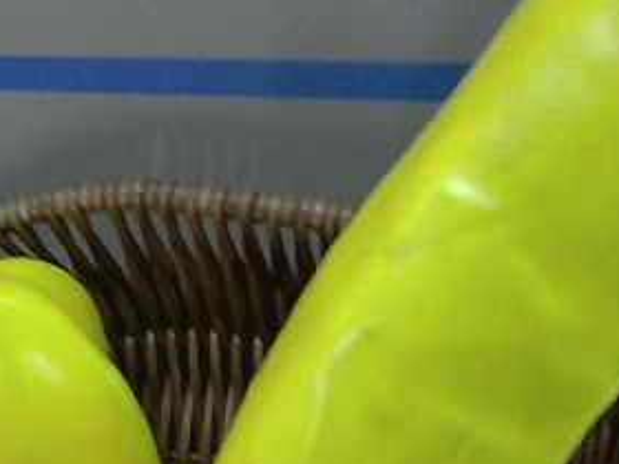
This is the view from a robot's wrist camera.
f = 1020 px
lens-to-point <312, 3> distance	27.3 centimeters
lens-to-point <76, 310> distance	22.4 centimeters
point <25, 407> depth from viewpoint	20.5 centimeters
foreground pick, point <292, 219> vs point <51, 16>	Point <292, 219>
